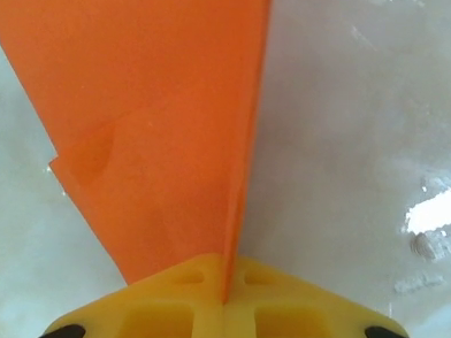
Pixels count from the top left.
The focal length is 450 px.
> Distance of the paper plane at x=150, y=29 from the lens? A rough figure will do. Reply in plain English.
Maybe 100 mm.
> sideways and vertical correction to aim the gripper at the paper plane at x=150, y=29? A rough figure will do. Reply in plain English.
17 mm left and 45 mm up.
